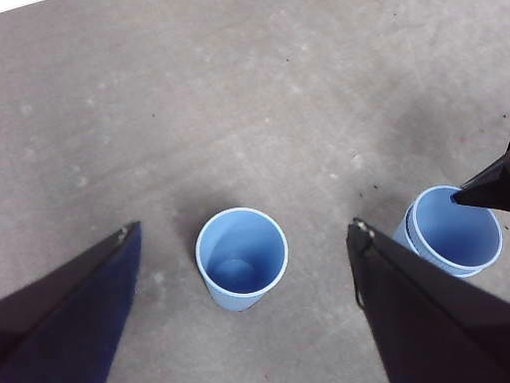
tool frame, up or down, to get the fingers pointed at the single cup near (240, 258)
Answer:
down
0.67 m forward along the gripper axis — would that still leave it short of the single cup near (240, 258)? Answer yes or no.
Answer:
no
